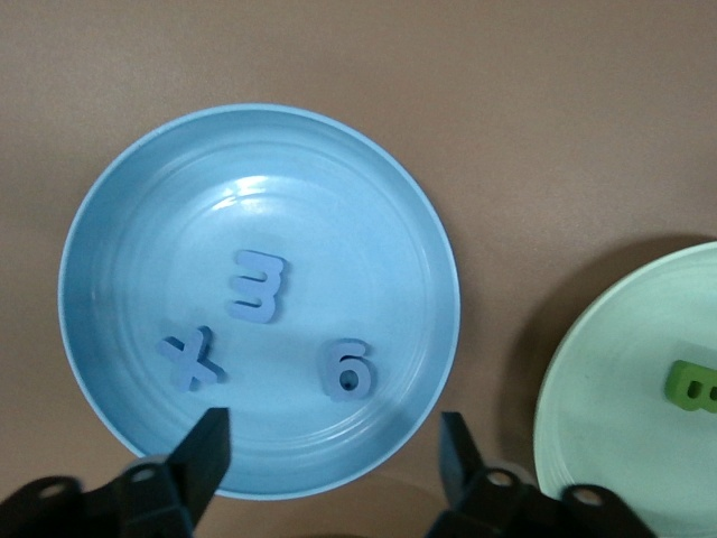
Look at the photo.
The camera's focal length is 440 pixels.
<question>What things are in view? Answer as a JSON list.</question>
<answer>["blue plate", "pale green plate", "three blue character pieces", "green character piece", "black gripper fingers", "brown surface"]</answer>
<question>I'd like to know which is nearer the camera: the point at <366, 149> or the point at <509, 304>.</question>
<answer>the point at <366, 149></answer>
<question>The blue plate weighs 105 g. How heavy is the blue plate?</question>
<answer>The blue plate weighs 105 g.</answer>
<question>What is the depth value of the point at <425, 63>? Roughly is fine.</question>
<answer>about 0.23m</answer>
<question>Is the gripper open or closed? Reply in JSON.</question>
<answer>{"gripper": "open"}</answer>
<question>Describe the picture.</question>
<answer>A black gripper is held over a brown surface with a blue plate holding three blue character pieces and a pale green plate holding a green one.</answer>
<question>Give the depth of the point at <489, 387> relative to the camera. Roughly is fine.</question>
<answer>about 0.25m</answer>
